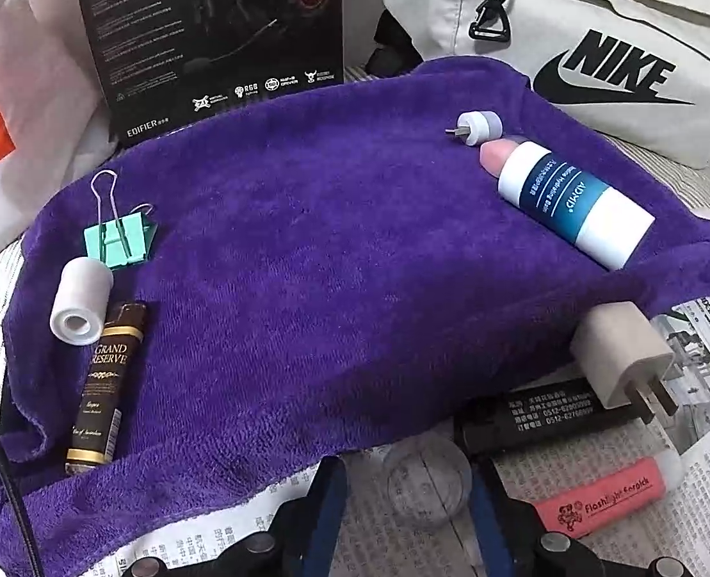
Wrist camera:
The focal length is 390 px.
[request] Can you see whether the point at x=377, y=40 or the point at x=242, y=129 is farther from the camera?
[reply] the point at x=377, y=40
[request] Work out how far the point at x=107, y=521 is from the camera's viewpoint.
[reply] approximately 9.2 centimeters
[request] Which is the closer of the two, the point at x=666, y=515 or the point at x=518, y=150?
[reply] the point at x=666, y=515
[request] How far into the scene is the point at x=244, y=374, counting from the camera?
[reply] approximately 14.2 centimeters
